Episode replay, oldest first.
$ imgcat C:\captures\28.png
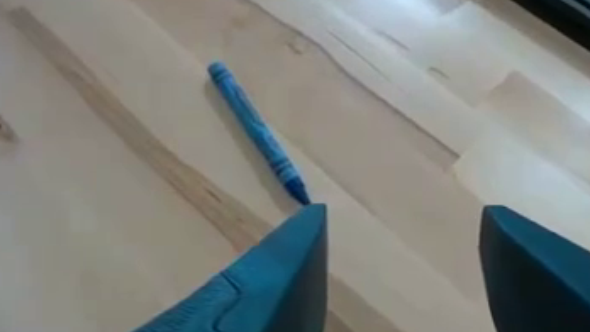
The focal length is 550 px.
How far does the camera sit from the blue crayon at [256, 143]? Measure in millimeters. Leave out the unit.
264
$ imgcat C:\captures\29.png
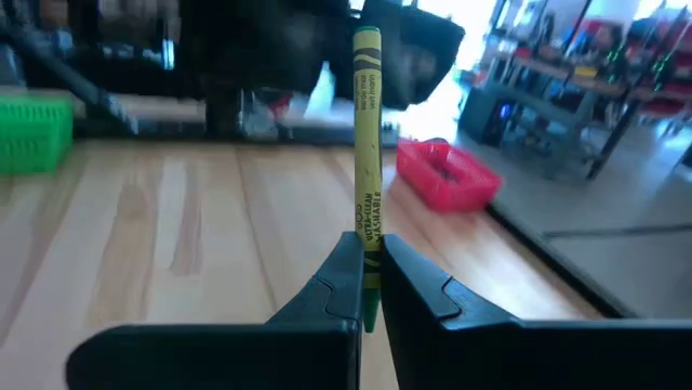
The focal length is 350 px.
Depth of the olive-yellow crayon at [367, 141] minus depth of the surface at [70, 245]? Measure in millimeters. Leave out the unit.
-224
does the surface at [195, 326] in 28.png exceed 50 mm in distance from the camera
Yes
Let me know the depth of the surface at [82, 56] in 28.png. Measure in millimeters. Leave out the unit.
291
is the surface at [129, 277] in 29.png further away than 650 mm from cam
No
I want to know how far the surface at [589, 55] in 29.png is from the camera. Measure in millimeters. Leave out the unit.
2966
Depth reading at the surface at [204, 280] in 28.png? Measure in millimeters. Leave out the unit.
228
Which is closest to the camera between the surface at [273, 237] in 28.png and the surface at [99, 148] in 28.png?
surface at [273, 237] in 28.png
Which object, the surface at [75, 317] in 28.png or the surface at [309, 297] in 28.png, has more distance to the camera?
surface at [75, 317] in 28.png
